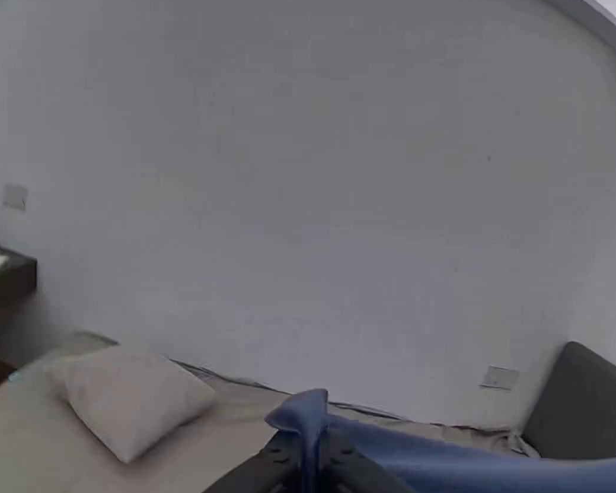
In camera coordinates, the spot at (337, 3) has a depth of 995 millimetres.
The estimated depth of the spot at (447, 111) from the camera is 1032 millimetres.
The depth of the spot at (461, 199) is 1069 millimetres.
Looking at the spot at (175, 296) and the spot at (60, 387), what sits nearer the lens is the spot at (60, 387).
